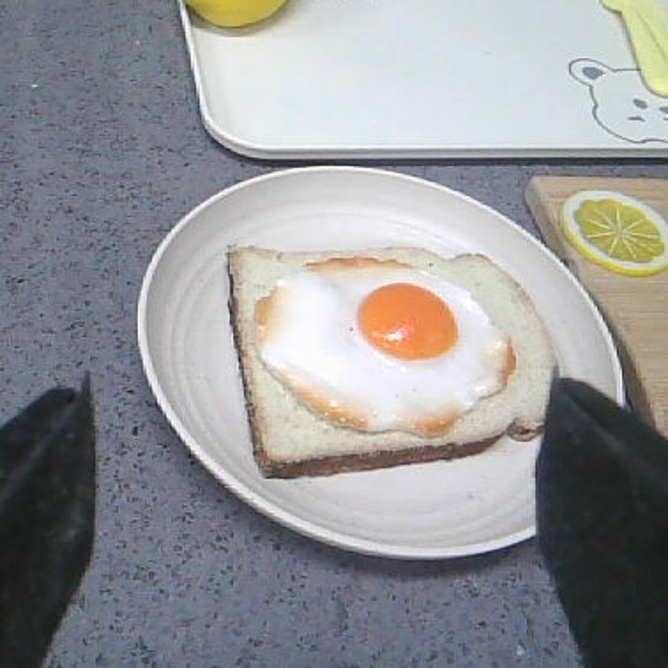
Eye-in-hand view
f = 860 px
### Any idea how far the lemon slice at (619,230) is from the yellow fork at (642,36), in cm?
24.3 centimeters

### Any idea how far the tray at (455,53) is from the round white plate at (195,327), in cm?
30.1 centimeters

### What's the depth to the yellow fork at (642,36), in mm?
619 millimeters

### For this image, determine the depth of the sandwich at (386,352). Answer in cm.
33.7 centimeters

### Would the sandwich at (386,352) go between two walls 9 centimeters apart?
Nope

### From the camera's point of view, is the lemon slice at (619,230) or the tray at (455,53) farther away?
The tray

